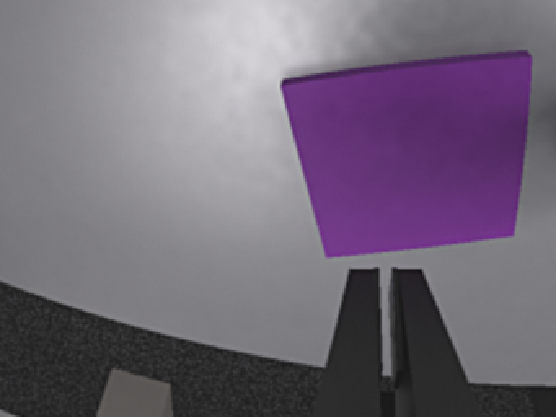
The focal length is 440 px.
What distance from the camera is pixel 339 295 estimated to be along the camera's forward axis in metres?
0.218

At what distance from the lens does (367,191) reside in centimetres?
16.4

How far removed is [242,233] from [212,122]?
0.187 feet

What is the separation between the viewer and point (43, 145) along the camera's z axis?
0.579ft

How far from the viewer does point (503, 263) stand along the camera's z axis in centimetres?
19.0

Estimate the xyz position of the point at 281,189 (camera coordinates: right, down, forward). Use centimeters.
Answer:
(0.1, -0.7, 17.6)

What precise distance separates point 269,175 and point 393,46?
0.069 m

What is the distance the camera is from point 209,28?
134 millimetres

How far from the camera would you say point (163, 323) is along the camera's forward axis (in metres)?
0.259

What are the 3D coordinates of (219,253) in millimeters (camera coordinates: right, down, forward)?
(-28, 21, 207)

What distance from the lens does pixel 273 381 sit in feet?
6.636

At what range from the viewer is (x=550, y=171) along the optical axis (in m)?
0.152
